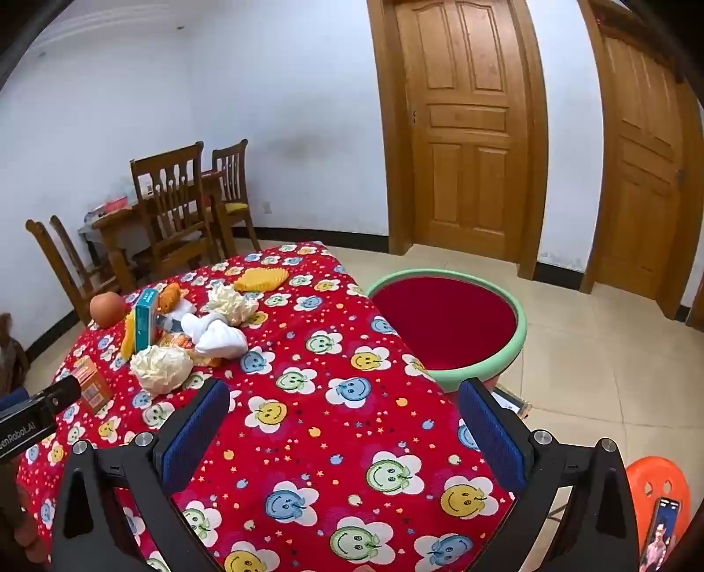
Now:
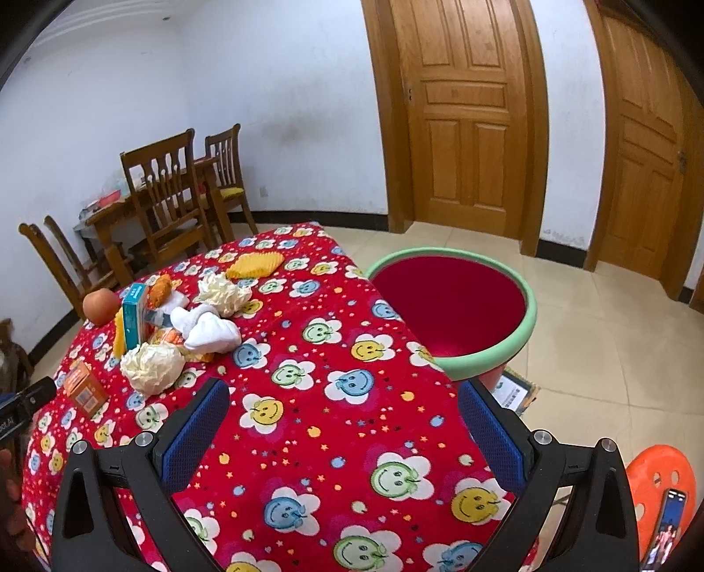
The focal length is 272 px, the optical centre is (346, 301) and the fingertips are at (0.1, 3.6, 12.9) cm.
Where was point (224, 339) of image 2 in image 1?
[233, 345]
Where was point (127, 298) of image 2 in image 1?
[140, 302]
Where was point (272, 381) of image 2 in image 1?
[276, 385]
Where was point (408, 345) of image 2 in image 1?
[403, 357]
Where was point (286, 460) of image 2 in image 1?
[288, 457]
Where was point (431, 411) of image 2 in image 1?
[423, 415]
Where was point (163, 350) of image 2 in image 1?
[173, 352]
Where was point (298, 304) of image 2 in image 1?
[302, 317]
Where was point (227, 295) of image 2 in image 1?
[235, 305]
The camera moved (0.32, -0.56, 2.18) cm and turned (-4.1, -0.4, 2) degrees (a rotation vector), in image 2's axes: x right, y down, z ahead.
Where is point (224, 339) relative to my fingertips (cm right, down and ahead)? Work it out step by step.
Match in image 1: (233, 345)
Lens distortion: small
With the camera's turn undone = (233, 345) rotated by (4.1, 0.4, -2) degrees = (238, 329)
Disparity in x = 238 - 224 = 14 px
Pixels from centre = 238 - 346 = -108 px
Depth = (focal length * move right - pixels from centre * move ahead) / disparity = (272 * 0.32 - (-108) * 2.18) / 14 = (87.04 - (-235.44)) / 14 = 322.48 / 14 = 23.0 cm
Right of the camera ≈ -11.1 cm
Down from the camera ≈ 3.5 cm
From the fingertips = (right, down, depth) - fingertips = (-11.1, 3.5, 23.0) - (0.1, 3.6, 12.9) = (-11.2, -0.1, 10.1) cm
Is that point where the fingertips would close? no
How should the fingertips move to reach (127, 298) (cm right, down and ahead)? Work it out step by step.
Match in image 1: (140, 302)
Lens distortion: too large to triangulate
Depth by eye ≈ 21.4 cm
Right of the camera ≈ -22.6 cm
Down from the camera ≈ -0.3 cm
From the fingertips = (right, down, depth) - fingertips = (-22.6, -0.3, 21.4) - (0.1, 3.6, 12.9) = (-22.7, -3.9, 8.5) cm
Is that point where the fingertips would close? no
